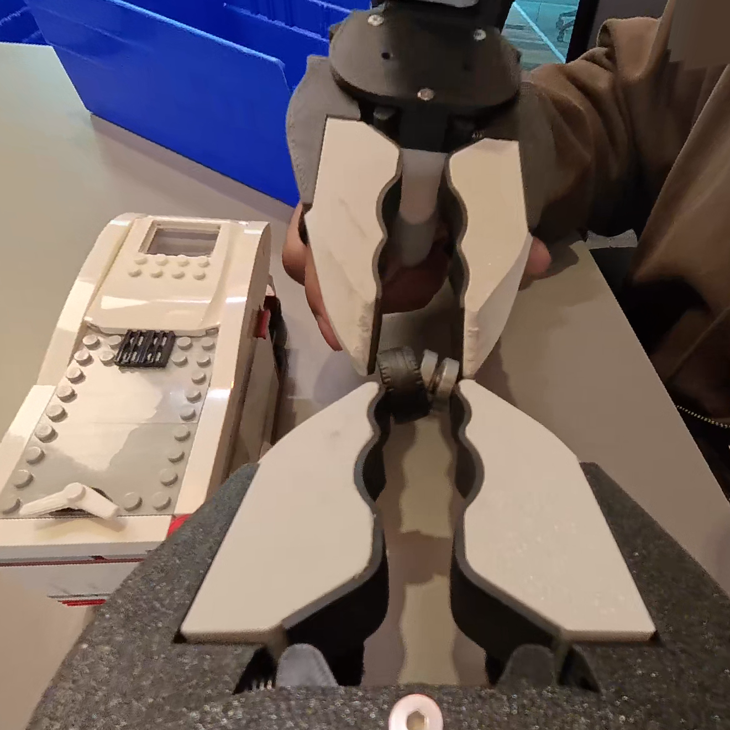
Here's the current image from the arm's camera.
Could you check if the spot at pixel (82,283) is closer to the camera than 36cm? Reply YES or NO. YES
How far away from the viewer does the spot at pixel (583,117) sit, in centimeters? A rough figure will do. 31cm
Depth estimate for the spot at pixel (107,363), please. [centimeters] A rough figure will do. 17cm
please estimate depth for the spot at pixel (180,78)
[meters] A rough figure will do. 0.37m
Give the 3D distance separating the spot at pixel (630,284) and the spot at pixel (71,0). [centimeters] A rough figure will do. 45cm
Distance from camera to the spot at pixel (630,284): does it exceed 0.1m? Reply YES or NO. YES
